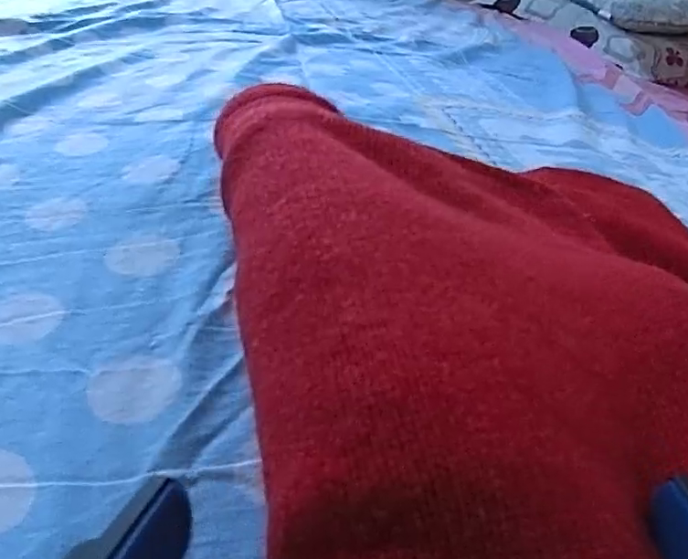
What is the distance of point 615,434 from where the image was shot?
0.10 meters

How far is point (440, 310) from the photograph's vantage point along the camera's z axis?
113 millimetres

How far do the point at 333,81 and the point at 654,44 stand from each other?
90.3 centimetres

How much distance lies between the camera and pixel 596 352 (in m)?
0.12

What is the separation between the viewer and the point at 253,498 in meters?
0.14

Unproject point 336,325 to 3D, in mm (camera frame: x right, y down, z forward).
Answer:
(-2, 9, 112)

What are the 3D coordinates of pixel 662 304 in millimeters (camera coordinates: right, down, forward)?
(85, 6, 133)

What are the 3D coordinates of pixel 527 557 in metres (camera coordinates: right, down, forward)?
(0.028, 0.043, 0.075)

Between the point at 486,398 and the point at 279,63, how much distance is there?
41.0 cm

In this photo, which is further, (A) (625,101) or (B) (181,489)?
(A) (625,101)

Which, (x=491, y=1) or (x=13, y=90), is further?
(x=491, y=1)

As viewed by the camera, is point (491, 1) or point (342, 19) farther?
point (491, 1)

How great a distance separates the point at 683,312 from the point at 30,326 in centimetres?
20.5

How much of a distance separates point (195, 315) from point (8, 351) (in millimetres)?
68

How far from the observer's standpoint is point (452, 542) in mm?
77

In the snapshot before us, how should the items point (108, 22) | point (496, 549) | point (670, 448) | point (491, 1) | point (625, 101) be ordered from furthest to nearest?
point (491, 1) → point (625, 101) → point (108, 22) → point (670, 448) → point (496, 549)

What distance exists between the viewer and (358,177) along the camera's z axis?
0.16 meters

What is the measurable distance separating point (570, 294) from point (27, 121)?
1.073ft

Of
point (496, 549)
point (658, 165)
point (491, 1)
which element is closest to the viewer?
point (496, 549)

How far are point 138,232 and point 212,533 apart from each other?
5.49 inches

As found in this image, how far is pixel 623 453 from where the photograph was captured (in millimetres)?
100

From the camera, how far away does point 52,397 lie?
5.93 inches

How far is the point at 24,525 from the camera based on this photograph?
4.53 inches
